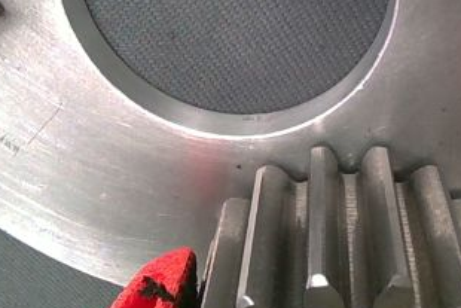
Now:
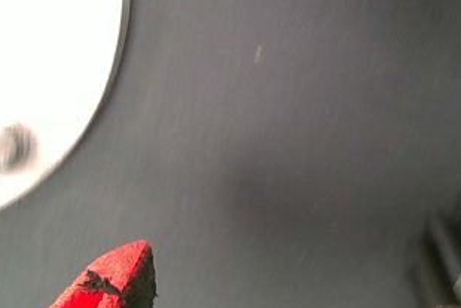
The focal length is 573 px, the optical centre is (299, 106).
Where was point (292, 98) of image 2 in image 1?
out of view
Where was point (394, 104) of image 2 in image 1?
out of view
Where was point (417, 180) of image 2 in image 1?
out of view
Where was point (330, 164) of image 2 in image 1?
out of view
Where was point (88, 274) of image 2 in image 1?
on the gripper
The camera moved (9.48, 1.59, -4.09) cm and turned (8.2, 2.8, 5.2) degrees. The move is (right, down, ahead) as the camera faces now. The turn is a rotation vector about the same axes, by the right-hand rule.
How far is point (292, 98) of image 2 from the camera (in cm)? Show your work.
Match in image 1: out of view, so can't triangulate
Estimated depth ≈ 13.9 cm
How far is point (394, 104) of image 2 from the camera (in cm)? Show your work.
Match in image 1: out of view, so can't triangulate
Estimated depth ≈ 14.0 cm
